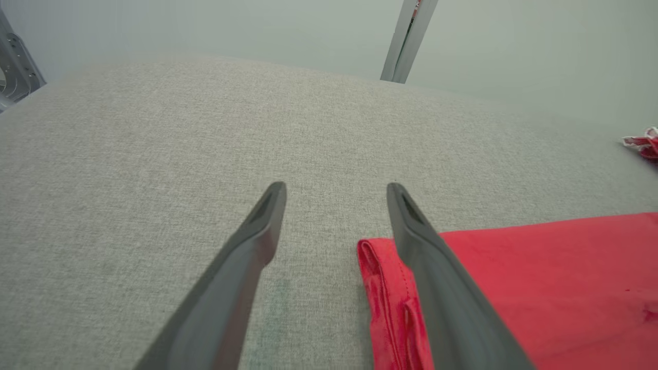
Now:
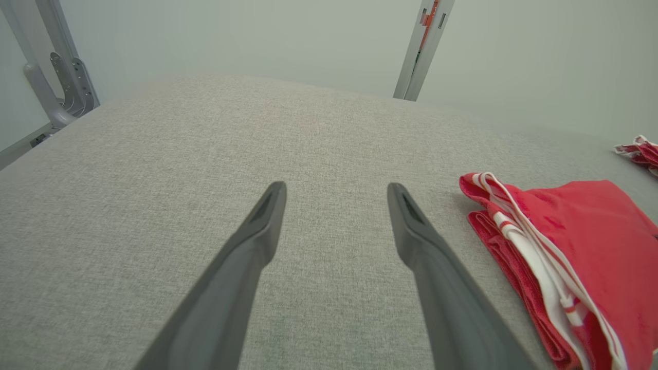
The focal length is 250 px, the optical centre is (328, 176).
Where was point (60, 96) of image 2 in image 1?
[1, 78]
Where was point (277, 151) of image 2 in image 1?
[233, 171]
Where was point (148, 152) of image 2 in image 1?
[55, 182]
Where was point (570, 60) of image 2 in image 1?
[574, 33]
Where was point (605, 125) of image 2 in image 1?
[601, 104]
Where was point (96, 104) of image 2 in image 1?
[42, 84]
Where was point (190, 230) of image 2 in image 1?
[102, 311]
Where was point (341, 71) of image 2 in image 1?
[322, 43]
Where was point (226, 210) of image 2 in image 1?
[156, 274]
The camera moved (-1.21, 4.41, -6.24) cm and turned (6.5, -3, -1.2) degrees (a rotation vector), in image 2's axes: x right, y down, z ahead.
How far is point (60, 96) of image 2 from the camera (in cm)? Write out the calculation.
Match in image 1: (1, 78)
Lens distortion: too large to triangulate
Depth by eye ~ 74.0 cm
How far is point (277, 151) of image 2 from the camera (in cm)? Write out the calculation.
Match in image 1: (233, 171)
Lens distortion: small
With the camera's turn undone = (233, 171) rotated by (-6.5, 3, 1.2) degrees = (247, 197)
Parallax in y = 197 - 151 = 46 px
Pixels from centre = 197 - 176 = 21 px
Depth = (focal length * move down - pixels from centre * move ahead) / parallax = (250 * 4.41 - 21 * (-6.24)) / 46 = (1102.5 - (-131.04)) / 46 = 1233.54 / 46 = 26.8 cm
